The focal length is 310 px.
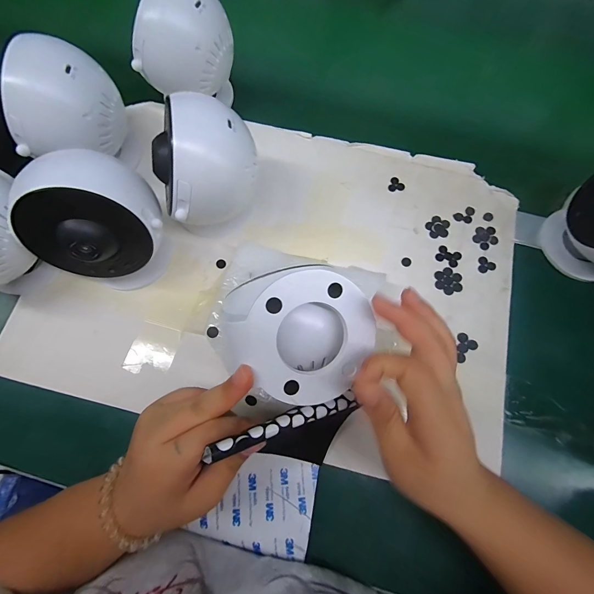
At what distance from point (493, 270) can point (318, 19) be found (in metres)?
1.10

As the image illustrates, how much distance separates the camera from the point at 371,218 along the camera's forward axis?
0.35 meters

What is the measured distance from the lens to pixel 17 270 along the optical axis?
0.29m

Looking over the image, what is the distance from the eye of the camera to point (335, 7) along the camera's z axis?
989 mm

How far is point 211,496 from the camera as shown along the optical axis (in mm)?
201

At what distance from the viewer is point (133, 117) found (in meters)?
0.39

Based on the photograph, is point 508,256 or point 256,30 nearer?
point 508,256

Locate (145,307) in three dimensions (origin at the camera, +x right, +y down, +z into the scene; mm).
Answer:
(-155, 10, 321)

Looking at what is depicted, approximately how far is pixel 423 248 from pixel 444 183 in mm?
85

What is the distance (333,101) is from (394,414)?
50.48 inches

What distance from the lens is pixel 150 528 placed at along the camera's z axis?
204mm

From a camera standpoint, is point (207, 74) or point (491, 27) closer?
point (207, 74)

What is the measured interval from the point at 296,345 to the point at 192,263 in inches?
7.00

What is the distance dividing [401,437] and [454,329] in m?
0.18

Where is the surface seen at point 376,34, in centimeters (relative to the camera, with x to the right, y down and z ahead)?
(26.6, -88.1, 104.8)

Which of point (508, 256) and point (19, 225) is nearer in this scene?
point (19, 225)

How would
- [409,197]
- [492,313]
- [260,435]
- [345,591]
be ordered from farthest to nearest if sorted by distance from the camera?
[409,197], [492,313], [345,591], [260,435]

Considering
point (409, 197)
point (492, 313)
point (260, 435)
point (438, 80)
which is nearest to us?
point (260, 435)

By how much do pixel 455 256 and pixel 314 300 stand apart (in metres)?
0.22

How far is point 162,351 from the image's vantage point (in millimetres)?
311

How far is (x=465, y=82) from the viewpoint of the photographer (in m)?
1.07

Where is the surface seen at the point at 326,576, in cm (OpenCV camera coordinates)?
(2.3, 21.5, 24.0)

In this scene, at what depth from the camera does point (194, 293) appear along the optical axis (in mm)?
320
